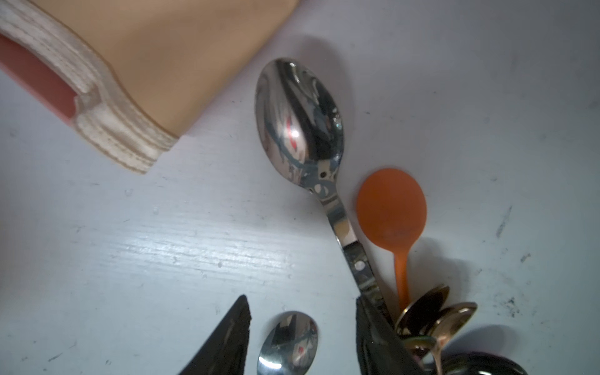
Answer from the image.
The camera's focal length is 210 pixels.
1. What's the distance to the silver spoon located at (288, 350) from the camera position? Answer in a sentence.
Its depth is about 144 mm.
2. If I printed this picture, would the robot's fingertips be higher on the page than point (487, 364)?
Yes.
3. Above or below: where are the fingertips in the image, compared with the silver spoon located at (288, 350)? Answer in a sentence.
The fingertips appear above the silver spoon located at (288, 350) in the image.
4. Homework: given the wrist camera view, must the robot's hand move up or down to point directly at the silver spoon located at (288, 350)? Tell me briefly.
Needs to go down.
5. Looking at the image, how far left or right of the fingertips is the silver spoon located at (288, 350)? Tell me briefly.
Close to 8 mm to the left.
